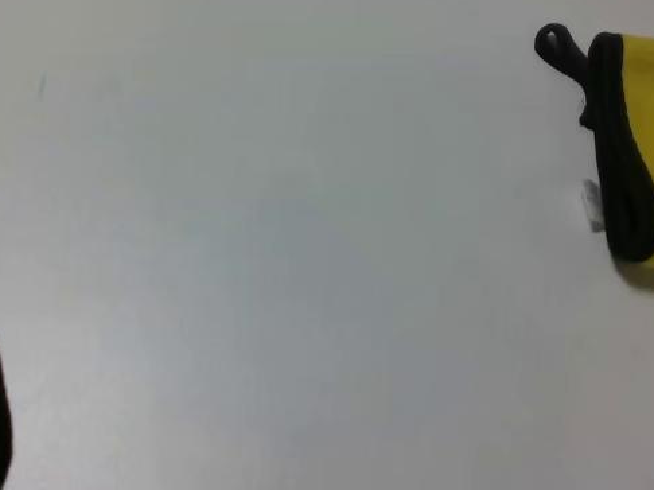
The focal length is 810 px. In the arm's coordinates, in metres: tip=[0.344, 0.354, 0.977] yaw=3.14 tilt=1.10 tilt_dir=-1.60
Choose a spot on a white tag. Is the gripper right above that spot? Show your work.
White tag: pixel (592, 205)
Where the gripper would land: below the picture
Gap right in the picture ≈ 0.141 m
Gap up in the picture ≈ 0.187 m
Picture right, in the arm's axes = (cos(yaw), sin(yaw)) = (cos(3.14), sin(3.14)) = (-1.000, 0.002)
Picture up, in the arm's axes = (-sin(yaw), cos(yaw)) = (-0.002, -1.000)
Move = gap right × picture right + gap up × picture up = 0.141 × (-1.000, 0.002) + 0.187 × (-0.002, -1.000) = (-0.141, -0.187) m
Target = tip + move = (0.344, 0.354) + (-0.141, -0.187) = (0.203, 0.167) m
Length of the move = √((-0.141)² + (-0.187)²) = 0.234 m
Lined up (within 0.02 m)? 0.234 ≥ 0.02, so no
